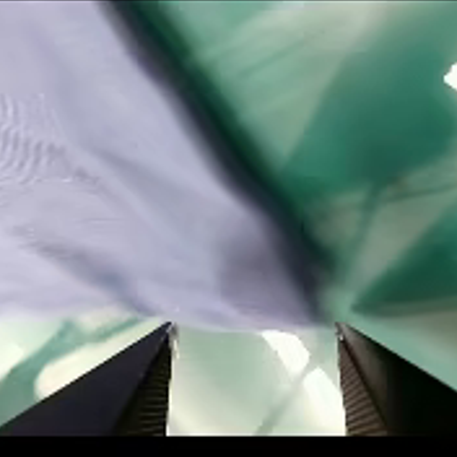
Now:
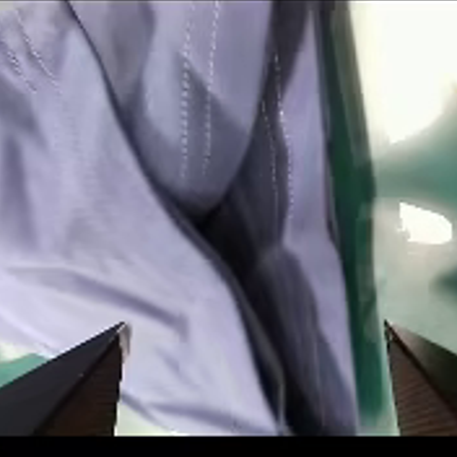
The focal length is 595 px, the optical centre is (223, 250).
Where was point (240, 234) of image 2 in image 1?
out of view
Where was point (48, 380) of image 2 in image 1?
on the gripper
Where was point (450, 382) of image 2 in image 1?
on the gripper
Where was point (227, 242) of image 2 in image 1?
out of view
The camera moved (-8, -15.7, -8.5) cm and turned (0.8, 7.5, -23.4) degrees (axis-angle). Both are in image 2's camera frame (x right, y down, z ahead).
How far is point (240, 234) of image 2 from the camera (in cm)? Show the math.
Match in image 1: out of view, so can't triangulate
Depth by eye ~ 23.5 cm
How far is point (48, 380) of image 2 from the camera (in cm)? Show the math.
Match in image 1: it moves with the camera, so can't triangulate
Depth by eye ~ 12.8 cm
